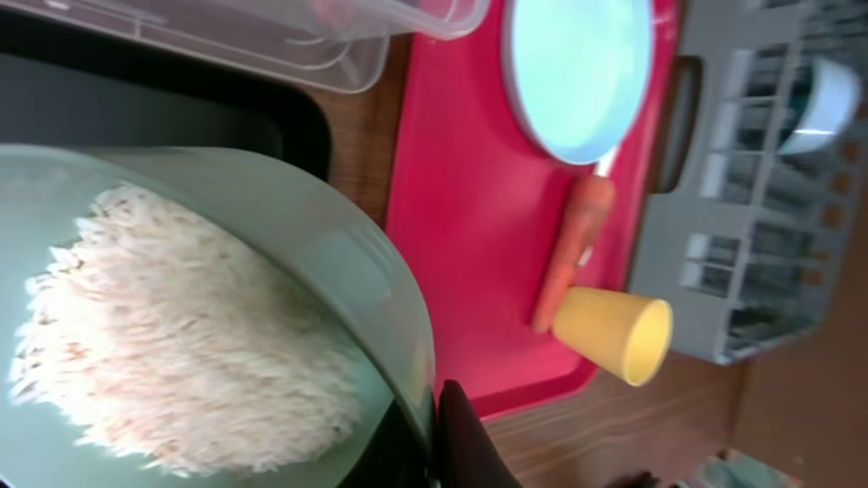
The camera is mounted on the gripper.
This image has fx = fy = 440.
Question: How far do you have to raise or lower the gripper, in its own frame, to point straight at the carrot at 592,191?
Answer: 4.9 centimeters down.

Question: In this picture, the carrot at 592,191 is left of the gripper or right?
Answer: Right.

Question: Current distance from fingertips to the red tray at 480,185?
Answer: Around 25.1 centimeters.

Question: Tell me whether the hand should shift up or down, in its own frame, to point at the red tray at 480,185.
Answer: Down.

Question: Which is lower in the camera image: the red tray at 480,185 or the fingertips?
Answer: The fingertips.

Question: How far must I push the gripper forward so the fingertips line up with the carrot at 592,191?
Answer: Around 28.0 centimeters.

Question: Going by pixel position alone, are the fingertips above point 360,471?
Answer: Yes.

